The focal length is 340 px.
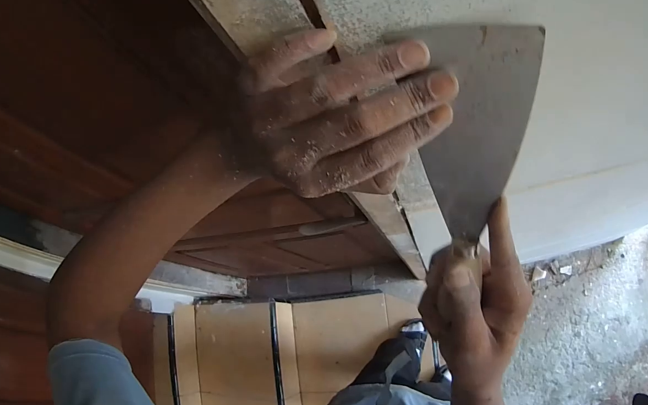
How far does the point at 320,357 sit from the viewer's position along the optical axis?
4.339ft

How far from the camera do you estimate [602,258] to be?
1273 millimetres

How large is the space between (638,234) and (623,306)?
0.403m

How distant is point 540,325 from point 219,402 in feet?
4.791

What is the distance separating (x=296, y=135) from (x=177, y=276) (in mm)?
1154

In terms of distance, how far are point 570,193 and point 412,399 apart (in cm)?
121.5

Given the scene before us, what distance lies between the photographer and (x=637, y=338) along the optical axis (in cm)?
105.4

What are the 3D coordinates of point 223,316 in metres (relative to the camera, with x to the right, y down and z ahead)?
(-0.418, 0.478, 1.311)

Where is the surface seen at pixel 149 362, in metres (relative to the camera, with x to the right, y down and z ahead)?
(-0.721, 0.675, 1.153)

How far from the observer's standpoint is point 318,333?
53.48 inches

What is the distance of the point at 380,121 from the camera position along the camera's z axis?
13.3 cm

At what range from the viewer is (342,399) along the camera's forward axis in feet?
1.827

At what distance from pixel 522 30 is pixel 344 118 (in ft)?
0.287

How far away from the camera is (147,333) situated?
1.168 metres

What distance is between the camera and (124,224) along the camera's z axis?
0.210 m

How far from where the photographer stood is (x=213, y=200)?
0.221 m

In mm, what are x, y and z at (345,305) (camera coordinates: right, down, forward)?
(86, 429, 1362)
